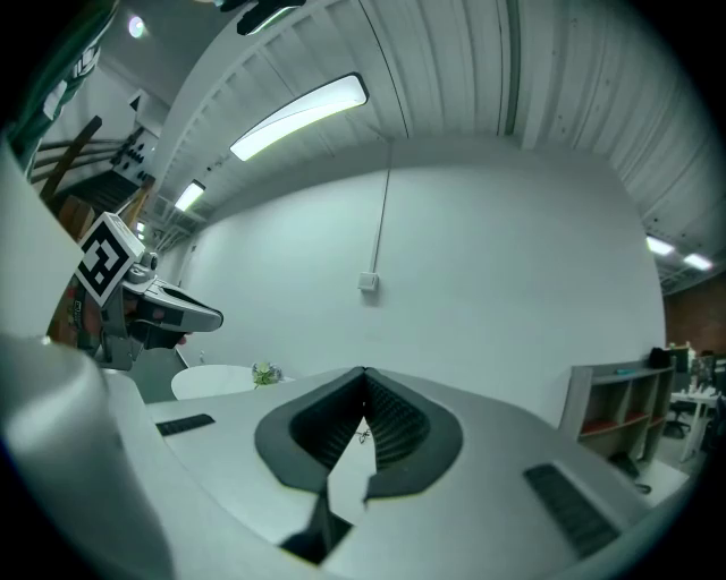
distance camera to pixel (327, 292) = 94cm
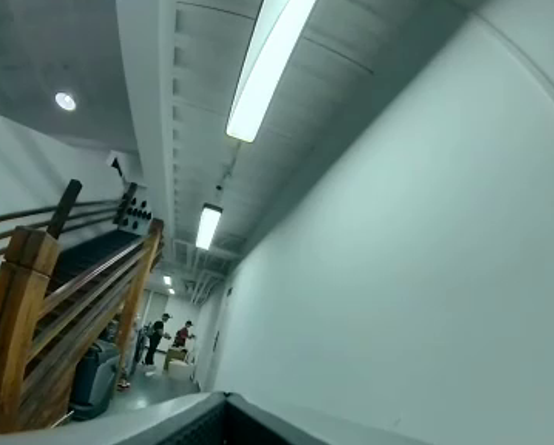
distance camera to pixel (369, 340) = 68cm
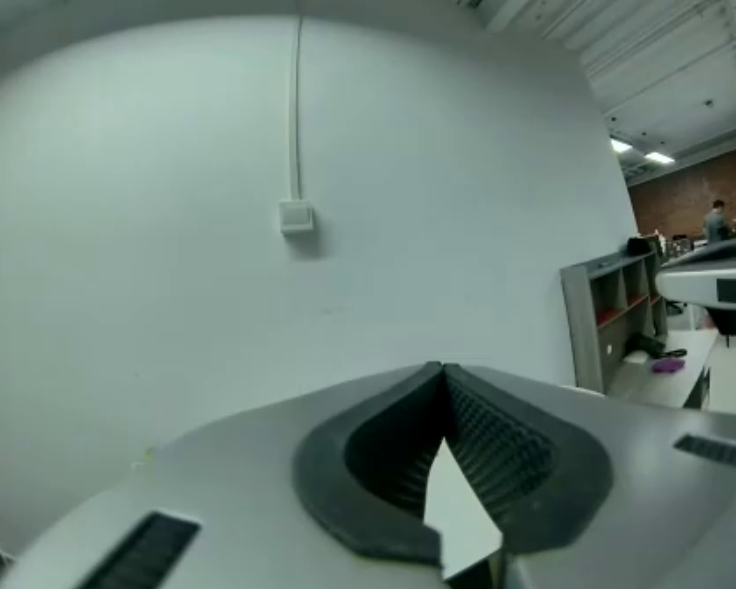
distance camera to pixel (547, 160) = 93cm
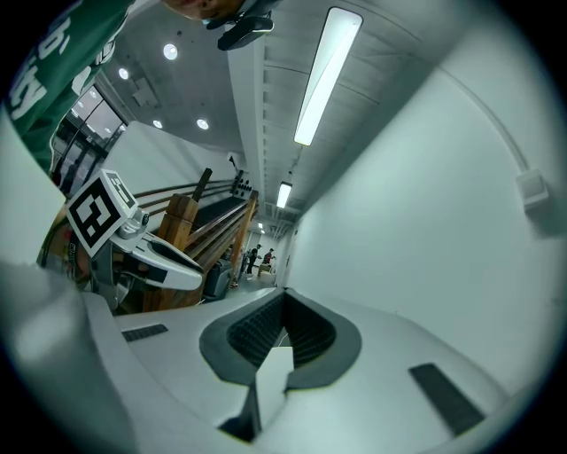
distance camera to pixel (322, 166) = 196cm
